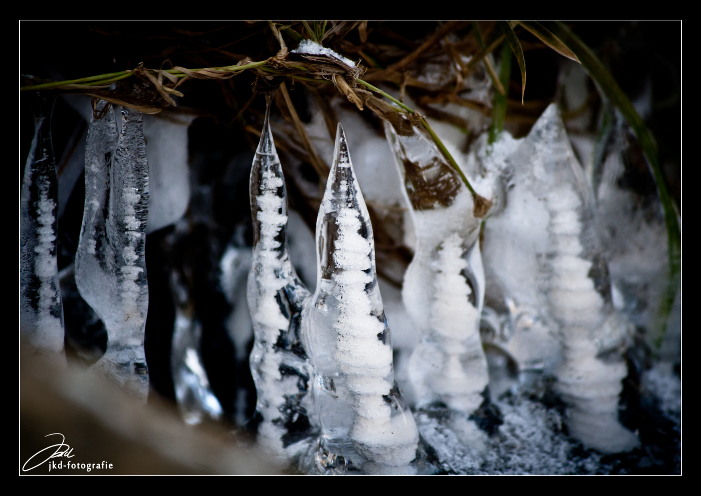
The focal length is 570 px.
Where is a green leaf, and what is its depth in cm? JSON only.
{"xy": [647, 149], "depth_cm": 19.8}
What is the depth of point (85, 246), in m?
0.172
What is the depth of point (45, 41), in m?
0.168
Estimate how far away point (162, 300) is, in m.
0.194
